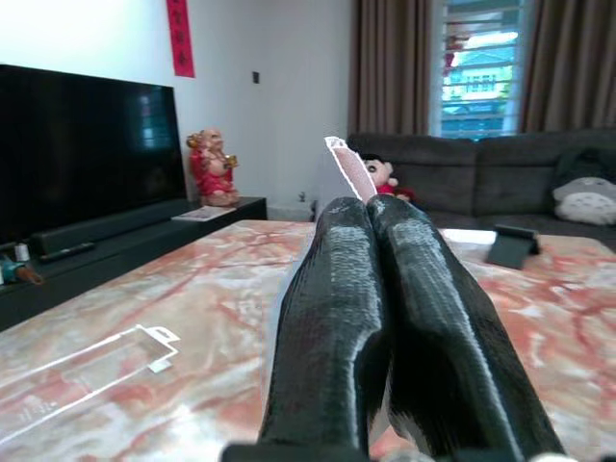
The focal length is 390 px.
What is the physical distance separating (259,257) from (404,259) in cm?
74.6

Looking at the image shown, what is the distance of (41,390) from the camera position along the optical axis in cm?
41.4

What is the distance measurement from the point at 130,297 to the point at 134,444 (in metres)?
0.34

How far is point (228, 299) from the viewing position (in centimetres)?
60.9

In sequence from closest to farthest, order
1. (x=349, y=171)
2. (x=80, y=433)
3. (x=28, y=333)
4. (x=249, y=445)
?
(x=249, y=445) → (x=349, y=171) → (x=80, y=433) → (x=28, y=333)

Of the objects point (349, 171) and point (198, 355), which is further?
point (198, 355)

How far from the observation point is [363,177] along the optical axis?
0.12 m

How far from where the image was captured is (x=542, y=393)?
1.231 ft

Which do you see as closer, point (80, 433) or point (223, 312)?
point (80, 433)

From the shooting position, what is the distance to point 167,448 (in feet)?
1.08

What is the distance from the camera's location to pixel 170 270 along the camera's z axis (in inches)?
29.72

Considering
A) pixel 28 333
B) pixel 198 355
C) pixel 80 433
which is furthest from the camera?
pixel 28 333

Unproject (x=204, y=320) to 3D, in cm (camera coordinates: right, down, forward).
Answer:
(-13.9, 12.8, 54.6)

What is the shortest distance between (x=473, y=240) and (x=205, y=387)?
2.187 feet

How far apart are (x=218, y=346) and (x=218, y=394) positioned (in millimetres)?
89

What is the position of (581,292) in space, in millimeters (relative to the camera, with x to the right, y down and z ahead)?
(420, 96, 582)

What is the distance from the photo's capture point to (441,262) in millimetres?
66

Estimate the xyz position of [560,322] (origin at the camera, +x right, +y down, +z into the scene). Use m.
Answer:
(0.332, 0.122, 0.499)

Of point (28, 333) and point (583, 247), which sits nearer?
point (28, 333)

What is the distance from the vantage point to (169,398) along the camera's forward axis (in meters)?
0.39

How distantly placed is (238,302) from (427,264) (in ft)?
1.82

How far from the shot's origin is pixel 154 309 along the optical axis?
590 mm

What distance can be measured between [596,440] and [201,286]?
548 mm
